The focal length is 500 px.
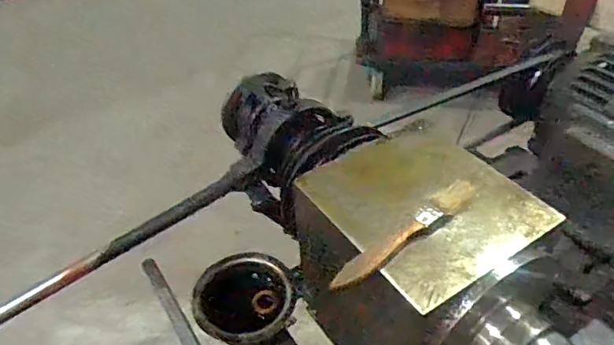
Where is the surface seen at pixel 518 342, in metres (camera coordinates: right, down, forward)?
(0.158, 0.127, 0.378)

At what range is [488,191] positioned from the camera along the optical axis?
431 millimetres

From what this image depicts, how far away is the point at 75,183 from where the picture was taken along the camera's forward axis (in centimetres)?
58.9

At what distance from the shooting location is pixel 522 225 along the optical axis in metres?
0.402

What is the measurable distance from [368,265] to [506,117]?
48.0 centimetres

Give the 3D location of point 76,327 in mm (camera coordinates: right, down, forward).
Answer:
(-604, 406, 1325)

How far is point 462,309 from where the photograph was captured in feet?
1.198

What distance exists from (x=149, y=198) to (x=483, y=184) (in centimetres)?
60.3

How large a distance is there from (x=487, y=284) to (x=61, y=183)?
0.432m

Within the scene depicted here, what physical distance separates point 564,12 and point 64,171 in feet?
2.687

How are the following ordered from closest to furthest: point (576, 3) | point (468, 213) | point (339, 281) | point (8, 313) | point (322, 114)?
point (339, 281) → point (468, 213) → point (8, 313) → point (322, 114) → point (576, 3)

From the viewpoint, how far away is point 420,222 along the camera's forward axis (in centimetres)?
40.1

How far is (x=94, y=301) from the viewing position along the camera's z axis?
134.9cm

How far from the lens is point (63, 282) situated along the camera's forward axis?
0.505 m

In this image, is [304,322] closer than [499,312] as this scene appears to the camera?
No

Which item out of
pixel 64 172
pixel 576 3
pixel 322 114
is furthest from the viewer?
pixel 576 3

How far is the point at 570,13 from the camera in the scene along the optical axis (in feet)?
2.818

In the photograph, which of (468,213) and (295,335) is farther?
(295,335)

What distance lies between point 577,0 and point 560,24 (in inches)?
2.36

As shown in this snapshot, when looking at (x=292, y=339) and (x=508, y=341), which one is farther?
(x=292, y=339)

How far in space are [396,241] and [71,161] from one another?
357 mm

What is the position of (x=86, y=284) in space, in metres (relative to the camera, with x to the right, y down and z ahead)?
(-0.553, 0.282, 1.269)

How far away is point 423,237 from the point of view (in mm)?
398
